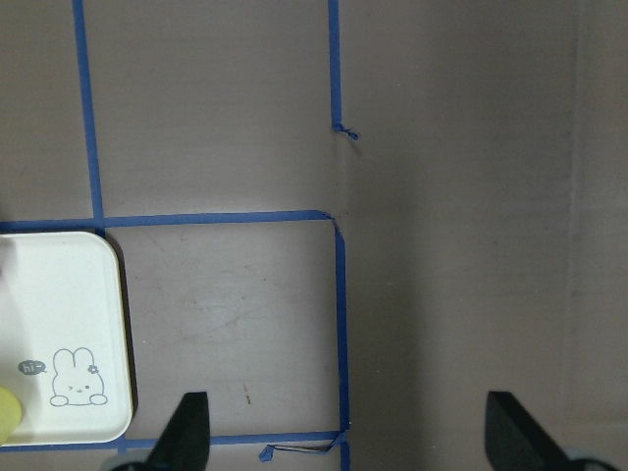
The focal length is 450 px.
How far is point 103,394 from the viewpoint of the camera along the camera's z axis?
477mm

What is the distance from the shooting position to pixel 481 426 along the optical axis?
496mm

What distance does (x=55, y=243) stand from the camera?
17.81 inches

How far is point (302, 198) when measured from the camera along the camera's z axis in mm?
456

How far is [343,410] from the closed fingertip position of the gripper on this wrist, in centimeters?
35.4

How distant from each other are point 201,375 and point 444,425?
267mm

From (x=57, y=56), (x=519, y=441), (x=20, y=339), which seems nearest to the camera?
(x=519, y=441)

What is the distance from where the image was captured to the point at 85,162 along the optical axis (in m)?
0.445

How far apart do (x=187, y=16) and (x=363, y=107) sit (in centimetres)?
18.7

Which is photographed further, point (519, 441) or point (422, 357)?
point (422, 357)

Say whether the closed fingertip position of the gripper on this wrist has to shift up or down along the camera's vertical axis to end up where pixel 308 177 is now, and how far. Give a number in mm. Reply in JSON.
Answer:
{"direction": "up", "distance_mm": 118}

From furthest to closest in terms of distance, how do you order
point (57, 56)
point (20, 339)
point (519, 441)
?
point (20, 339) → point (57, 56) → point (519, 441)

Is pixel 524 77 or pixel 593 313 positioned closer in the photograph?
pixel 524 77

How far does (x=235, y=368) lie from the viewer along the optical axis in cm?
48.0

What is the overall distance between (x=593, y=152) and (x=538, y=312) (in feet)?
0.565

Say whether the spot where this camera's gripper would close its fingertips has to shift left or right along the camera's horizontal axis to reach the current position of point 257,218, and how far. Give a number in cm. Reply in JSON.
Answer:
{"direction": "left", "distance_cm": 7.2}

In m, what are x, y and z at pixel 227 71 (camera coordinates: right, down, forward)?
(-0.086, -0.159, 0.436)

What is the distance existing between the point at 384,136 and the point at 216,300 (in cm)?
23.7

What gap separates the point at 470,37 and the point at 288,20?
6.89 inches

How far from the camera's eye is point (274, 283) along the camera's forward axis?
1.534 feet

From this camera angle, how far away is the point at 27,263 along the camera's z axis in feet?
1.494

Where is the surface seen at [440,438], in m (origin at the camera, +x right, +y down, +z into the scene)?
(0.135, 0.219, 0.497)

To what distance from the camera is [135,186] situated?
1.476 feet

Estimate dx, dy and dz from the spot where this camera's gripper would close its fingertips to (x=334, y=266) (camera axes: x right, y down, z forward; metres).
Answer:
(0.006, -0.028, 0.306)

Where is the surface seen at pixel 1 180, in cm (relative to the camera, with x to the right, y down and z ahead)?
(-30.9, -5.6, 44.5)

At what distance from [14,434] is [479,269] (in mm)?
520

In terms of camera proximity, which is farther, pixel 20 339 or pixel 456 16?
pixel 20 339
